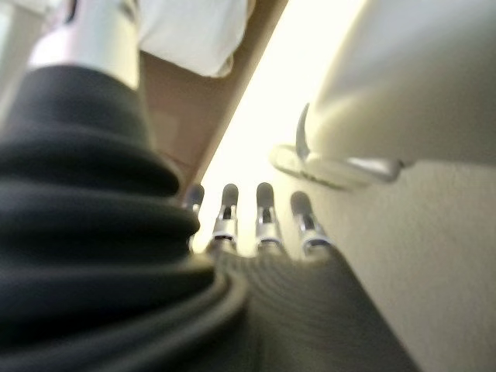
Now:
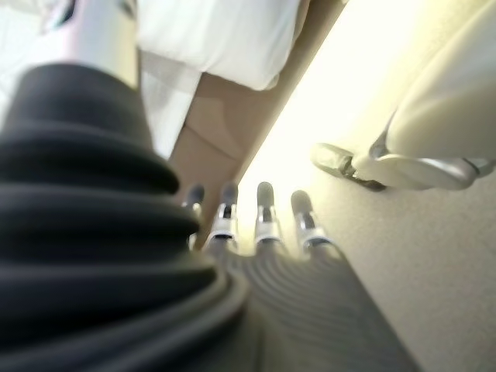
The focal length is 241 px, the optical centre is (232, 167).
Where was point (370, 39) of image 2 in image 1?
[319, 30]
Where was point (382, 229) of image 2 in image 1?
[349, 228]
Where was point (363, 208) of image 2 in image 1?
[329, 208]
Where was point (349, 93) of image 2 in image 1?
[304, 87]
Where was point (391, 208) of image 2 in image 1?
[355, 205]
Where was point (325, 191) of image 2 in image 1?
[288, 194]
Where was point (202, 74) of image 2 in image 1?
hidden
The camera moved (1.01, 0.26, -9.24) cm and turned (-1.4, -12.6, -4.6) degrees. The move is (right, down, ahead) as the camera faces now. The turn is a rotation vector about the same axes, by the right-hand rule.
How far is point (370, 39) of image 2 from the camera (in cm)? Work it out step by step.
Match in image 1: (319, 30)
Lens distortion: too large to triangulate
Estimated depth ≈ 55.4 cm
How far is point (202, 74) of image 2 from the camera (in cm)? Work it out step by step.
Match in image 1: hidden, so can't triangulate
Estimated depth ≈ 52.6 cm
